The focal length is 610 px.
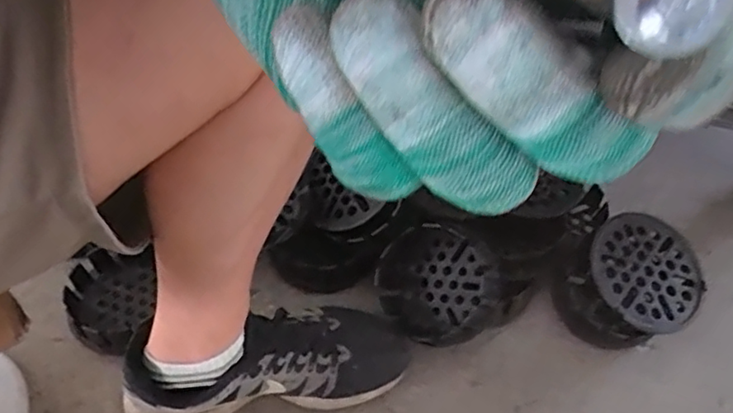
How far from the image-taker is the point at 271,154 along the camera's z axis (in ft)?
1.288

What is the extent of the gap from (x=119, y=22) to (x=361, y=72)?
0.259 m

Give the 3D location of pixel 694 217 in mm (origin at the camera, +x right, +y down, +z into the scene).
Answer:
(458, 16, 851)

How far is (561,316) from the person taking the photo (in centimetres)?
67.6

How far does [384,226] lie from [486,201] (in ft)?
1.714

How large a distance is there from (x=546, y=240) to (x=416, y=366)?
197mm

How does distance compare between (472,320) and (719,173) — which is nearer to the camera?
(472,320)

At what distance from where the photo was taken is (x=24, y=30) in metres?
0.318

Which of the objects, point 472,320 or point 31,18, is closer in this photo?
point 31,18

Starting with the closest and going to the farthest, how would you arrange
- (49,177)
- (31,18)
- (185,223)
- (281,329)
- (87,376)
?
1. (31,18)
2. (49,177)
3. (185,223)
4. (281,329)
5. (87,376)

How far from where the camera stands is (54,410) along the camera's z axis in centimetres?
63.1

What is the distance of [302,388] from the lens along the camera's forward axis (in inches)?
23.42

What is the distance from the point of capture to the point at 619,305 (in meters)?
0.640

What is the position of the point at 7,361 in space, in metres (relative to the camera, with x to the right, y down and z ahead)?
(-0.391, 0.169, 0.664)

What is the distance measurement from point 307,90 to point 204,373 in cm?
47.2

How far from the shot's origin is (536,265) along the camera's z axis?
69.2 centimetres

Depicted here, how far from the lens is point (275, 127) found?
0.363 m

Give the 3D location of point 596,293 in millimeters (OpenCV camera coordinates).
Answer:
(247, 94, 656)

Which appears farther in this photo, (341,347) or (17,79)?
(341,347)

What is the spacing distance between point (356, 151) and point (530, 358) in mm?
573

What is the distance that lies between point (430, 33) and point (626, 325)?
0.616 m

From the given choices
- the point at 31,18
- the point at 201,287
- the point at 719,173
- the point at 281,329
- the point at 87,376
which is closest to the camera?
the point at 31,18

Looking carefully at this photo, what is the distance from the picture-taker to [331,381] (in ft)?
1.966
